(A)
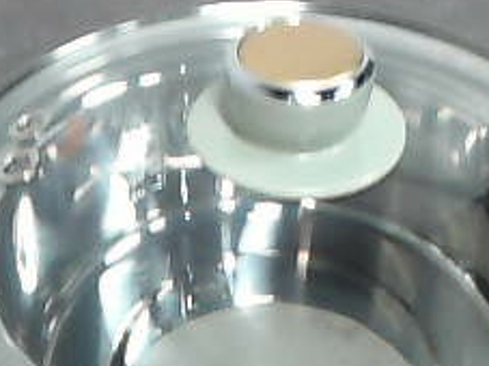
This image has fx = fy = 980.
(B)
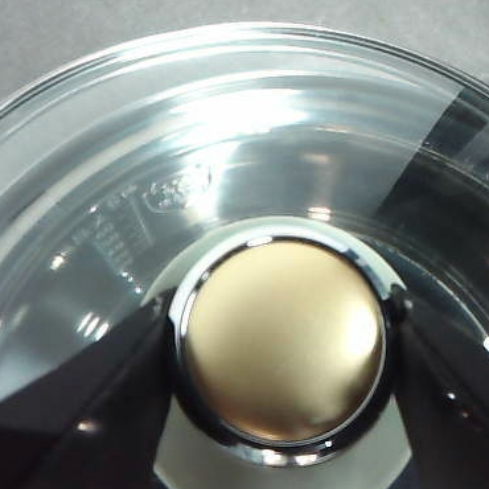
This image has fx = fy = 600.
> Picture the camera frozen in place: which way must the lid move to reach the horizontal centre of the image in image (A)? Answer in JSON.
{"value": "left"}
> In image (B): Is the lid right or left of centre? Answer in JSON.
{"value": "left"}
